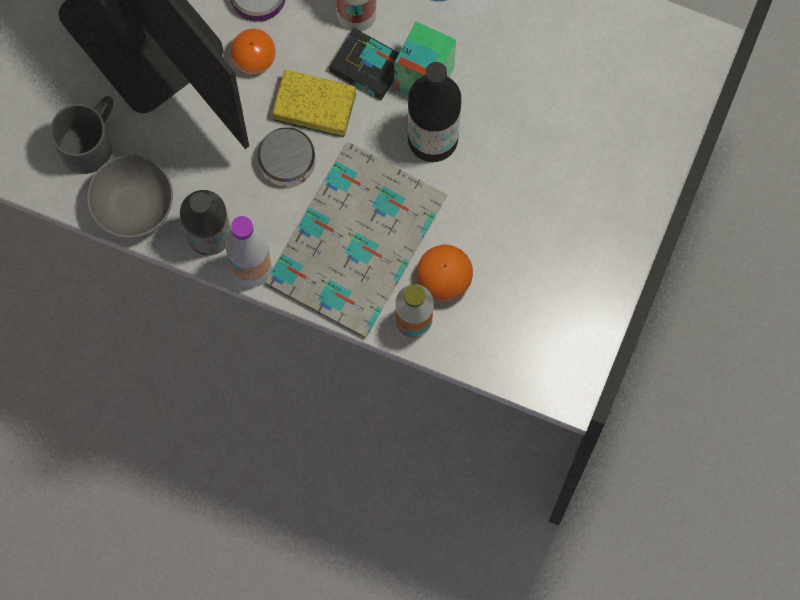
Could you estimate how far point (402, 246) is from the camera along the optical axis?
3.549 meters

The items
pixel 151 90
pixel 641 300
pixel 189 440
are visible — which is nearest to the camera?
pixel 641 300

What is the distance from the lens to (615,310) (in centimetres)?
354.2

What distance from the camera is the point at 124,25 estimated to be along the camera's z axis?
3507 millimetres

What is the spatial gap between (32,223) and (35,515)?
0.541 metres

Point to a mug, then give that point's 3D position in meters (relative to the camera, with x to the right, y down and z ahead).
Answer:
(82, 136), at (-0.475, -0.245, 3.599)

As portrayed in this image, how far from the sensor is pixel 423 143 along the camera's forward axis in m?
3.514

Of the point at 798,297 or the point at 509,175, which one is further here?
the point at 798,297

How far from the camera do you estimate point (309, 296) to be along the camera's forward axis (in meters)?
3.531

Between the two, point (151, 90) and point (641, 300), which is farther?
point (151, 90)

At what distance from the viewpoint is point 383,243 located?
3550 mm

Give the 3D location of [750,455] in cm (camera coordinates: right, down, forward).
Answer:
(63.0, 27.9, 432.3)

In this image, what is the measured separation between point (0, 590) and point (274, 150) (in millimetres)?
1144

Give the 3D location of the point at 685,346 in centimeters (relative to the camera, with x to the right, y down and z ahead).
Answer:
(51.9, 8.4, 437.1)

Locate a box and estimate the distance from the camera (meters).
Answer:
(422, 53), 3.504 meters

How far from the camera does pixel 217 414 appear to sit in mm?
4340

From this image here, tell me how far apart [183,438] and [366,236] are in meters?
0.914

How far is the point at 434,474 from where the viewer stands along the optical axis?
4314mm

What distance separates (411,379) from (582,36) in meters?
0.932
